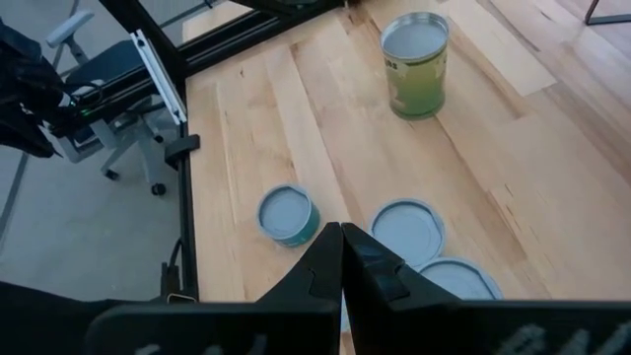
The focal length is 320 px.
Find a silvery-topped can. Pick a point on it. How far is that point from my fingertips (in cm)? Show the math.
Where the fingertips would meet: pixel (345, 234), depth: about 10.9 cm
Silvery-topped can: pixel (415, 35), depth: about 32.3 cm
Forward = object depth - fingertip depth = 32.3 - 10.9 = 21.4 cm
Right of the fingertips: about 9.2 cm
Down from the fingertips: about -16.5 cm
Total distance = sqrt(forward^2 + right^2 + down^2) = sqrt(21.4^2 + 9.2^2 + (-16.5)^2) = 28.5 cm
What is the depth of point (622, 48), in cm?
35.4
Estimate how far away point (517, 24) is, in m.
0.413
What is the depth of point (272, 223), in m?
0.353
